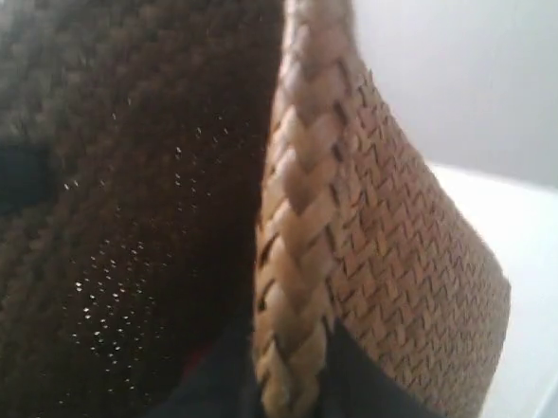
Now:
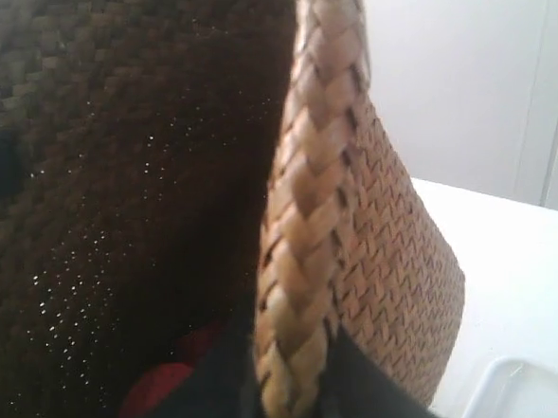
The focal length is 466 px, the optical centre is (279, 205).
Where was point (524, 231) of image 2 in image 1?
out of view
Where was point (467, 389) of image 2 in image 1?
[532, 400]
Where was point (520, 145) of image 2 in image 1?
out of view
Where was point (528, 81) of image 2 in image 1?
out of view
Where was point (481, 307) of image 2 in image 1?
[548, 318]
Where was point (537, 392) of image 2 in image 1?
out of view
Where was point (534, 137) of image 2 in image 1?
out of view
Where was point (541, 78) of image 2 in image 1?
out of view
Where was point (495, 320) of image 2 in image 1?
out of view
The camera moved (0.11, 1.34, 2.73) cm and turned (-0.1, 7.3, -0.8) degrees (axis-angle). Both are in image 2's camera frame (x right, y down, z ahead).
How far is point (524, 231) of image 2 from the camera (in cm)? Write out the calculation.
Same point in image 1: out of view, so can't triangulate
Depth by eye ≈ 61.5 cm
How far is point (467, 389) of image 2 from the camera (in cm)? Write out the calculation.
Same point in image 1: (532, 400)
Lens distortion: small
Without the rotation = (532, 400) rotated by (0.1, -7.3, 0.8) degrees = (457, 391)
Parallax in x = 457 − 467 = -10 px
Pixels from centre = 457 − 279 = 178 px
Depth = (focal length × move right − pixels from centre × move ahead) / parallax = (466 × 0.11 − 178 × 2.73) / (-10) = (51.26 − 485.94) / (-10) = -434.68 / (-10) = 43.5 cm
